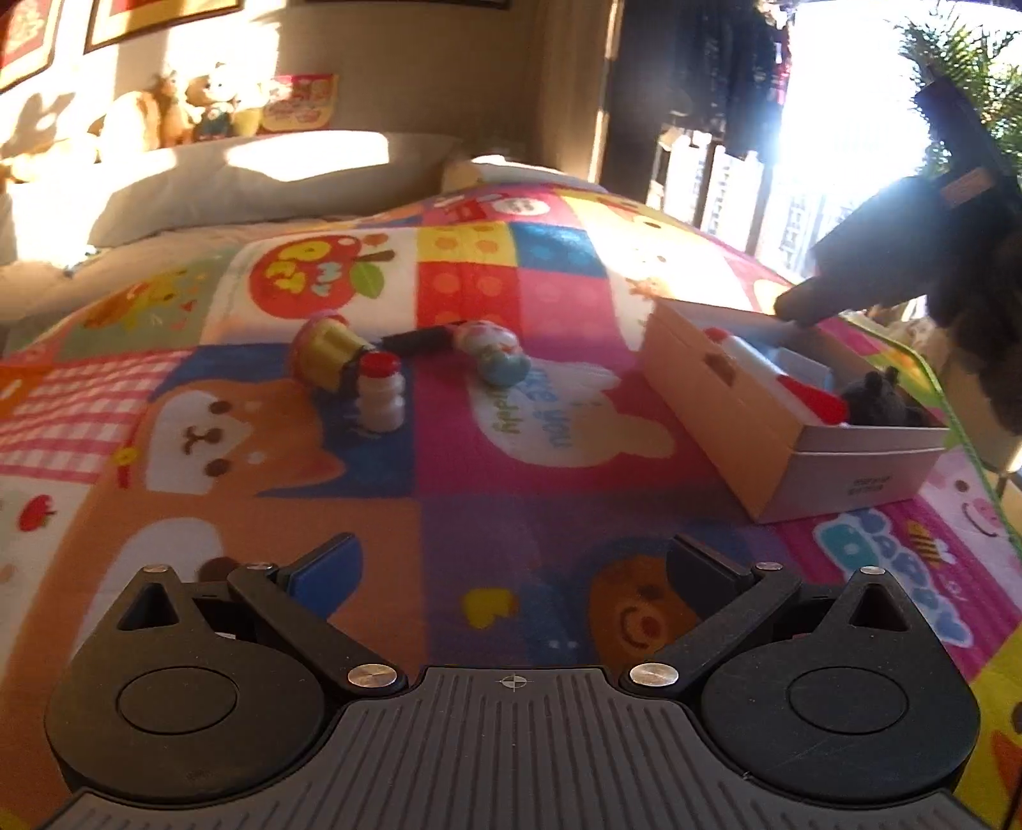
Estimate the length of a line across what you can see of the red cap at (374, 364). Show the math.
Real size: about 2.4 cm
Edges: (359, 364), (400, 364)
Size in pixels = 400 - 359 = 41 px
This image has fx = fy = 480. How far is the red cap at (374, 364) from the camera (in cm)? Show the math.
Depth = focal length * real size / size in pixels = 480 * 2.4 / 41 = 28.1 cm
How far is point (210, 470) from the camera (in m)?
0.225
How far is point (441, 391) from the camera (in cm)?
32.7
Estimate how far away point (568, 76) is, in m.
0.982
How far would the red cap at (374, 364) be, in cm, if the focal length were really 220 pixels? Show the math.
Depth = focal length * real size / size in pixels = 220 * 2.4 / 41 = 12.9 cm
